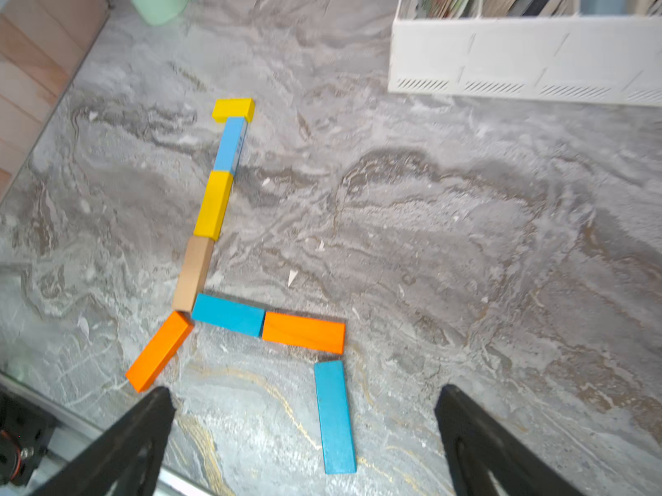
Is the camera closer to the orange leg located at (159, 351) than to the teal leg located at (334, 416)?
No
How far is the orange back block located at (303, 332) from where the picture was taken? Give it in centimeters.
30.3 centimeters
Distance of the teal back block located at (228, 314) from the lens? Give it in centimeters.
31.9 centimeters
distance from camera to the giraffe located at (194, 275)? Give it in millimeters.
338 millimeters
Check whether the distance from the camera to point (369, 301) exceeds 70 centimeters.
No
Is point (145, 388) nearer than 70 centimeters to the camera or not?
Yes
